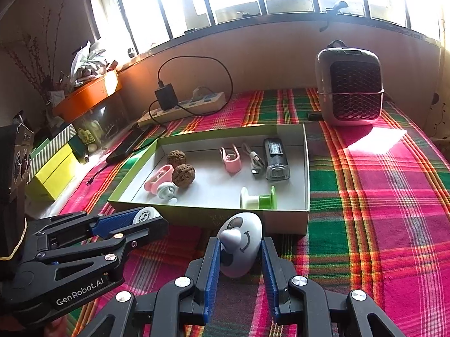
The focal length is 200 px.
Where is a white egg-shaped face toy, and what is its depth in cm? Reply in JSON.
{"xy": [240, 234], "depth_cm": 12.1}
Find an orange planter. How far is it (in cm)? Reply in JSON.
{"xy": [94, 92], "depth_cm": 41.2}
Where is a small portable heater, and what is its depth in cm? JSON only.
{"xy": [349, 76], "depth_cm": 21.9}
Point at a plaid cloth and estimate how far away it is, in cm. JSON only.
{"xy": [395, 228], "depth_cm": 14.6}
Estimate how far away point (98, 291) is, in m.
0.078
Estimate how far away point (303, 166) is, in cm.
23.4
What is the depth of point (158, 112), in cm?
48.9
